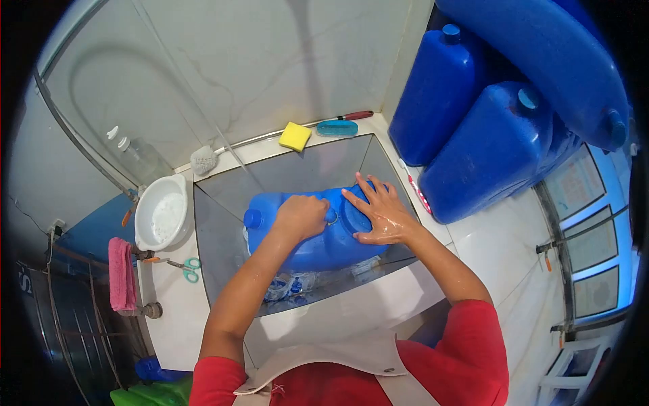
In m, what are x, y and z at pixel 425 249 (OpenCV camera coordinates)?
(0.175, 0.085, 0.346)

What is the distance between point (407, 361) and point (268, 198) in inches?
15.50

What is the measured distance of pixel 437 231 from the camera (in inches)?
20.35

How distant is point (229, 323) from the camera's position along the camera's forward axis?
0.250 m

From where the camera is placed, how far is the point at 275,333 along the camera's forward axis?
40.3 centimetres

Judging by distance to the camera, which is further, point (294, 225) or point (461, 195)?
point (461, 195)

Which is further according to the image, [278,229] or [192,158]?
[192,158]

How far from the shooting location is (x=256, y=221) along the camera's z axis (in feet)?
1.274

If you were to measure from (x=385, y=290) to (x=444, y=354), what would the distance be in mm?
267

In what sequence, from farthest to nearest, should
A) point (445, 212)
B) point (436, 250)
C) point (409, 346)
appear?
point (445, 212)
point (436, 250)
point (409, 346)

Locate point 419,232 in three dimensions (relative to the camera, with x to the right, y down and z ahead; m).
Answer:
(0.168, 0.055, 0.360)

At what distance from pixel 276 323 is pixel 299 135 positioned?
1.630 feet

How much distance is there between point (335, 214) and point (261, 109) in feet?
1.158

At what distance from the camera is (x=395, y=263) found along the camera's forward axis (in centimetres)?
85.2

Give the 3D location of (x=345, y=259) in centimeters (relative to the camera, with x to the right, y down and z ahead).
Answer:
(3.5, 12.3, 44.2)

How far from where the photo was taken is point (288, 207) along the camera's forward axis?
36.9cm

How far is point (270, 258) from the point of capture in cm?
32.7

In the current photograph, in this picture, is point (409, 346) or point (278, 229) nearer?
point (409, 346)

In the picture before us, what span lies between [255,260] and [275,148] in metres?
0.378

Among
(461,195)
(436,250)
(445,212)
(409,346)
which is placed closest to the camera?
(409,346)

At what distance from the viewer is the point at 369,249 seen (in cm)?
44.0

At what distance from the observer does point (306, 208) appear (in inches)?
14.46

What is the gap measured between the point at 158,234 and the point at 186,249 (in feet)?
0.386
